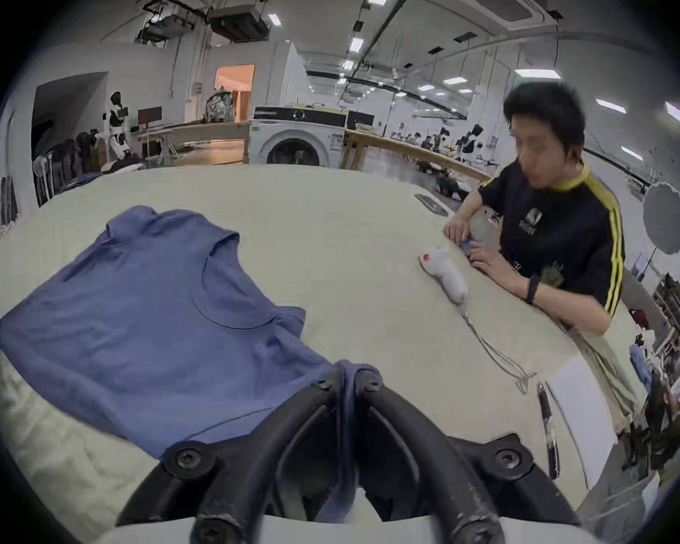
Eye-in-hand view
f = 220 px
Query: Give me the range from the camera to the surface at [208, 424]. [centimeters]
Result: Roughly 11.1cm.
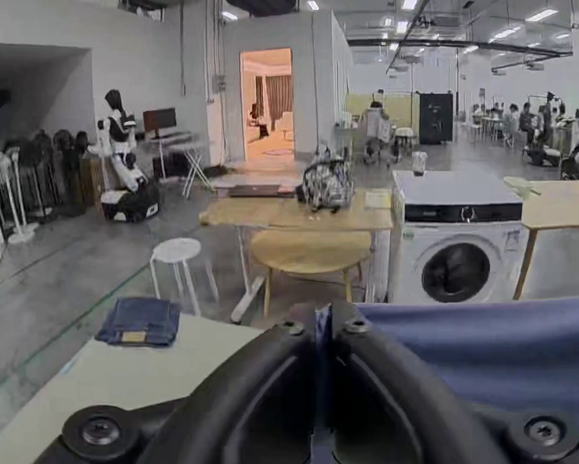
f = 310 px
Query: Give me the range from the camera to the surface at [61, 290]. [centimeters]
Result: Roughly 220.2cm.
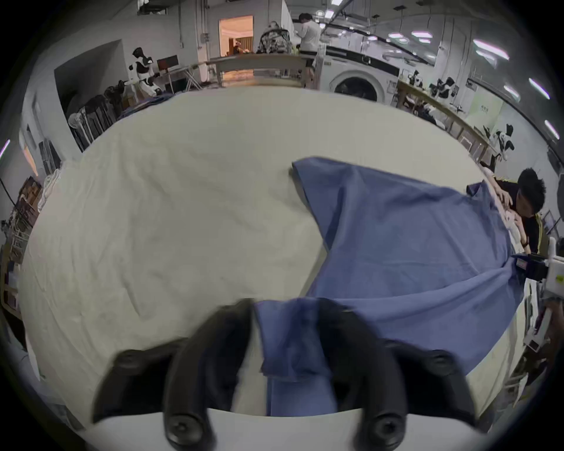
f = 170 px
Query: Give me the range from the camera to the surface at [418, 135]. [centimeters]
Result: Roughly 40.8cm.
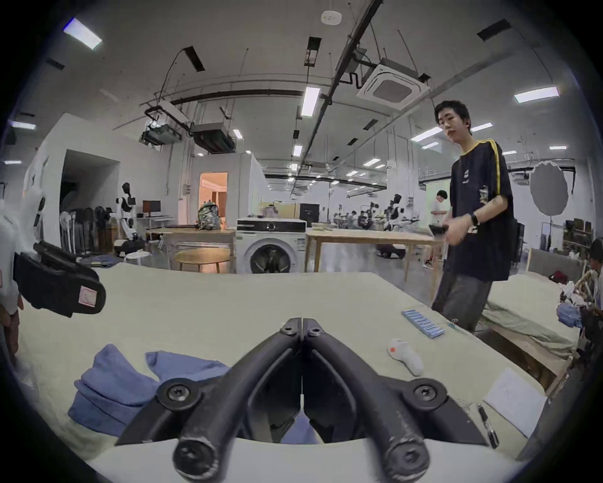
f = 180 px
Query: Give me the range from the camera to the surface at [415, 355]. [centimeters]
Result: Roughly 31.8cm.
